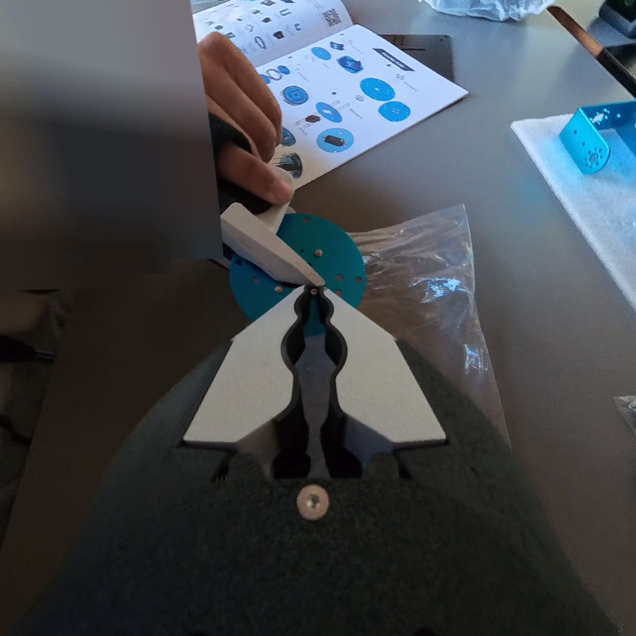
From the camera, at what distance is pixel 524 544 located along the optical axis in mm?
47

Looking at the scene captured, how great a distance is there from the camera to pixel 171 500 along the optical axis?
53 mm

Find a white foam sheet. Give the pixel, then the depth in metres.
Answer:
[567, 185], 0.242 metres

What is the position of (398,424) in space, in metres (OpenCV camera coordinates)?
(0.020, 0.027, 0.068)

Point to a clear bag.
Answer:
[430, 282]

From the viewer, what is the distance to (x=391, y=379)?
8.0cm

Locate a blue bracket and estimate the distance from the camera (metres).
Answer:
[592,141], 0.236 metres

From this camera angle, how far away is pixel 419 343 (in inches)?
7.70

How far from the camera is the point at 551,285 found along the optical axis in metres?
0.208

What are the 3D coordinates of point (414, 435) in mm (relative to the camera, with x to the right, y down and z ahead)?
(23, 29, 65)

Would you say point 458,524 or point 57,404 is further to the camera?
point 57,404

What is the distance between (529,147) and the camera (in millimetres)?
265

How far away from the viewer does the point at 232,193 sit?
0.150m

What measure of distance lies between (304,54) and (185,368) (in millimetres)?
423

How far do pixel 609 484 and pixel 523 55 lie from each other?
18.46 inches

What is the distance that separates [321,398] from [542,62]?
479mm

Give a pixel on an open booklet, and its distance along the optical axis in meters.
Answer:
(361, 86), 0.322 meters

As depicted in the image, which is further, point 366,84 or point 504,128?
point 366,84

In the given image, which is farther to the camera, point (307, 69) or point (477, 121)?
point (307, 69)

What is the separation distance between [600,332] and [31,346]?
1.377 ft

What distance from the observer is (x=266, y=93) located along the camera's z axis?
170mm

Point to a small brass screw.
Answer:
(313, 291)
